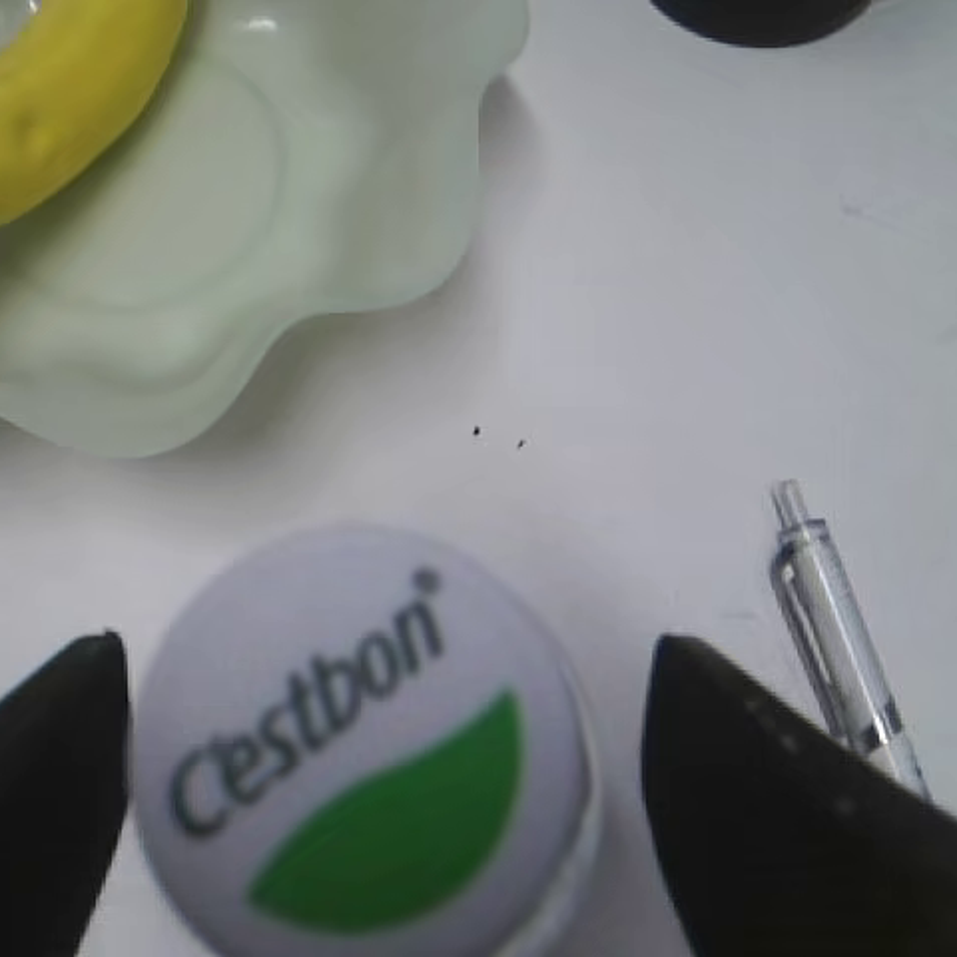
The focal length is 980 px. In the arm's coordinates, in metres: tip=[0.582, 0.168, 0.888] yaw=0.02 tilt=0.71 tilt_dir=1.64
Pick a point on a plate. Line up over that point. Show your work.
Plate: pixel (323, 222)
Going straight down, the gripper lands at: (383, 728)
Error right in the image ≈ -0.020 m
Error up in the image ≈ 0.142 m
Image right, in the arm's axes = (cos(yaw), sin(yaw)) = (cos(0.02), sin(0.02)) = (1.000, 0.020)
Image up, in the arm's axes = (-sin(yaw), cos(yaw)) = (-0.020, 1.000)
Move = error right · image right + error up · image up = -0.020 · (1.000, 0.020) + 0.142 · (-0.020, 1.000) = (-0.023, 0.142) m
New position = tip + move = (0.582, 0.168) + (-0.023, 0.142) = (0.559, 0.310) m
Distance to move = √((-0.023)² + 0.142²) = 0.144 m
Lined up to begin with (within 0.02 m)? 0.144 ≥ 0.02, so no
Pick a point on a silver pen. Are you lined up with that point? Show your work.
Silver pen: pixel (840, 638)
Going straight down, the gripper lands at: (383, 728)
Error right in the image ≈ 0.107 m
Error up in the image ≈ 0.029 m
Image right, in the arm's axes = (cos(yaw), sin(yaw)) = (cos(0.02), sin(0.02)) = (1.000, 0.020)
Image up, in the arm's axes = (-sin(yaw), cos(yaw)) = (-0.020, 1.000)
Move = error right · image right + error up · image up = 0.107 · (1.000, 0.020) + 0.029 · (-0.020, 1.000) = (0.106, 0.031) m
New position = tip + move = (0.582, 0.168) + (0.106, 0.031) = (0.688, 0.199) m
Distance to move = √(0.106² + 0.031²) = 0.110 m
Lined up (within 0.02 m)? 0.110 ≥ 0.02, so no
